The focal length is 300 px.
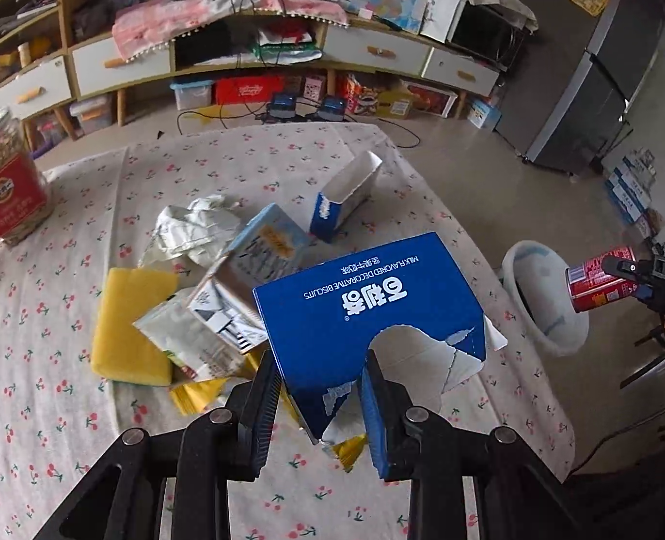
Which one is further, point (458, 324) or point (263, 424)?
point (458, 324)

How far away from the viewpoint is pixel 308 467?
190mm

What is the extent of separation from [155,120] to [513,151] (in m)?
1.94

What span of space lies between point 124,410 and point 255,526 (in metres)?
0.14

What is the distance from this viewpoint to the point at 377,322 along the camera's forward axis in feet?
0.39

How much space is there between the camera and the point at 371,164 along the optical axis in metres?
0.31

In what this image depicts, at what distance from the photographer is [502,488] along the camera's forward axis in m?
0.05

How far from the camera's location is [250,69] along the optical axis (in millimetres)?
982

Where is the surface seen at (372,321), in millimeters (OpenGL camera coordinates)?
(16, -21, -119)

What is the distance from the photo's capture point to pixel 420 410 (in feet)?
0.25

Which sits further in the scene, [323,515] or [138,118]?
[138,118]

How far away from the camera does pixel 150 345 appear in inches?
7.31

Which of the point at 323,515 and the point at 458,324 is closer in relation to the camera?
the point at 458,324

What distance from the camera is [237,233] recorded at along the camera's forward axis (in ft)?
0.84

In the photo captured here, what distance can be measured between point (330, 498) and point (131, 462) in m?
0.18

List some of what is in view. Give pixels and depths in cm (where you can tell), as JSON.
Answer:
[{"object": "blue biscuit box", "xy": [369, 315], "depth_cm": 12.1}, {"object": "cherry-print tablecloth", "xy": [39, 393]}, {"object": "yellow sponge", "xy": [126, 326], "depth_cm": 18.5}]

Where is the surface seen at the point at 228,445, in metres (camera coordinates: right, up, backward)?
(-0.028, -0.048, -0.068)

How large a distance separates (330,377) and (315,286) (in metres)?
0.04
